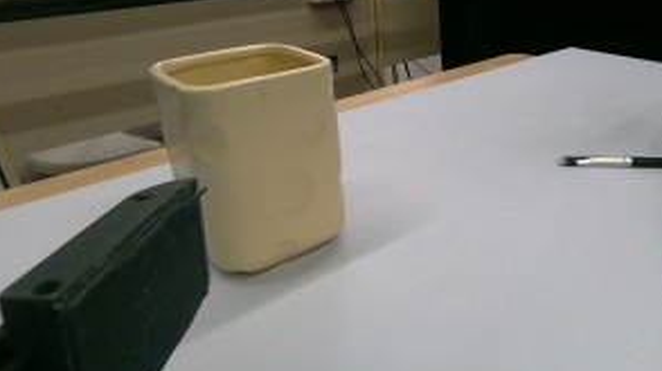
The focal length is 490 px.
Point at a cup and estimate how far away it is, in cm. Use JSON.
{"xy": [244, 95], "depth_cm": 22.8}
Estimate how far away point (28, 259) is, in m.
0.299
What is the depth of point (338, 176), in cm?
28.2
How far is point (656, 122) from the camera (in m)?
0.450
